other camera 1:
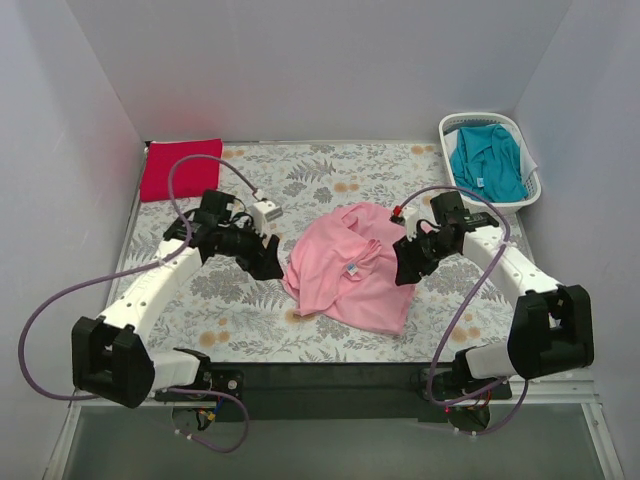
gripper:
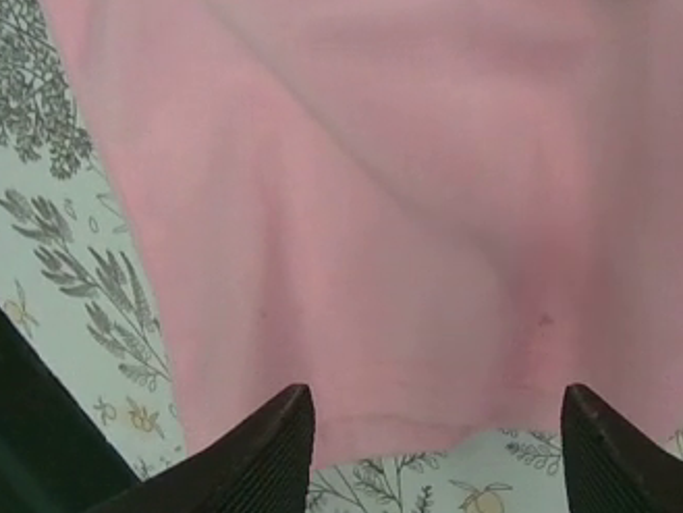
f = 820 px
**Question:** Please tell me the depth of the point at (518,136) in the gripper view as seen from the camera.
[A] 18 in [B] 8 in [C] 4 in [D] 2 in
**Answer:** B

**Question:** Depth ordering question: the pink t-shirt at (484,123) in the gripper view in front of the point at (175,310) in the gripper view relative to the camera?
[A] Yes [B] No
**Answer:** A

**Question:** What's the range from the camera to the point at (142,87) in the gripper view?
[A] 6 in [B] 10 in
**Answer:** B

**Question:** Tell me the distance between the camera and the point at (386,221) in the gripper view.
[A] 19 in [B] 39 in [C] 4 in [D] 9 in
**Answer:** D

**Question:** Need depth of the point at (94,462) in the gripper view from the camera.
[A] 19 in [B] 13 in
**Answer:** B

